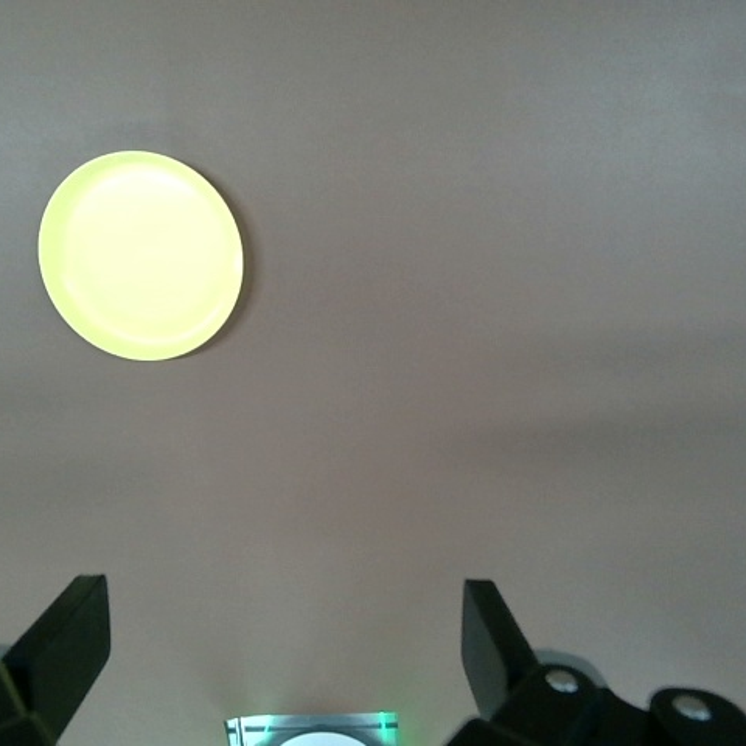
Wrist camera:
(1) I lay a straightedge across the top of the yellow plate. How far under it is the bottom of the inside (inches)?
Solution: 0.4
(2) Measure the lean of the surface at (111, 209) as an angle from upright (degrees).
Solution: 87
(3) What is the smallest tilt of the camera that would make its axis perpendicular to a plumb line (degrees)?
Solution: 75
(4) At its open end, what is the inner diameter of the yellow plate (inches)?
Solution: 6.6
